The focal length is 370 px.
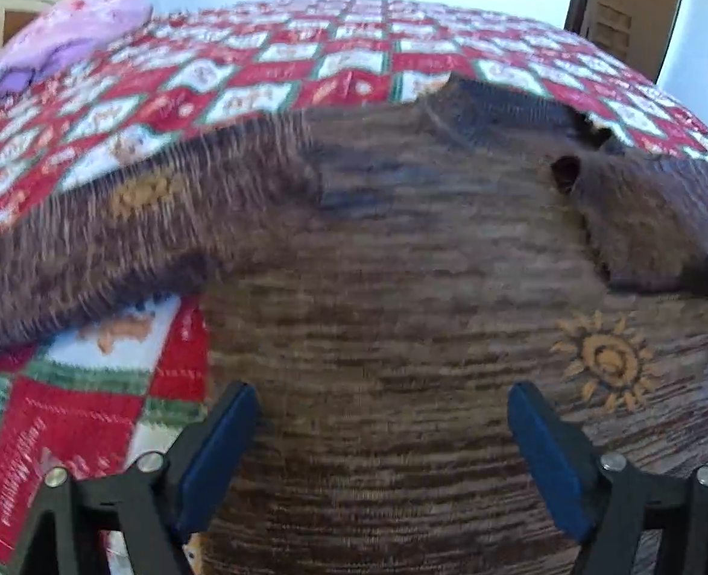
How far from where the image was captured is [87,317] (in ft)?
0.479

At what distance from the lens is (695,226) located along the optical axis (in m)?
0.188

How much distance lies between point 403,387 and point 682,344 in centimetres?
14.6

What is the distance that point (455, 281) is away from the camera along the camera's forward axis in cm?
15.3

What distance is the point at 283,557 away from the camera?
0.088 metres

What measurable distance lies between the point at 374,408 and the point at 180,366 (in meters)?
0.081

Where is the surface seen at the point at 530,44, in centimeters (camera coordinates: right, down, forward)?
(34.0, -48.5, 55.3)

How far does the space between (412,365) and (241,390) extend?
60 millimetres

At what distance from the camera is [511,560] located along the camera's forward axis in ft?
0.273

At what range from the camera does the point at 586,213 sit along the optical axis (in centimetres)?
18.3

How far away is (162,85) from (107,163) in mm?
184

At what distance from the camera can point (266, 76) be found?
0.362 metres

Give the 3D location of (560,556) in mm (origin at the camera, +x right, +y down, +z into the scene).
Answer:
(64, 87, 81)

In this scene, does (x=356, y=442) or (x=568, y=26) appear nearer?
(x=356, y=442)

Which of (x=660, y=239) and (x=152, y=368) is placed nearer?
(x=152, y=368)

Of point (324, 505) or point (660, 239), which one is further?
point (660, 239)

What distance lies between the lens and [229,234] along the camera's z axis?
17.6 cm

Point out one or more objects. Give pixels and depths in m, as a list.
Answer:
- brown knit sweater (421,328): 0.139 m
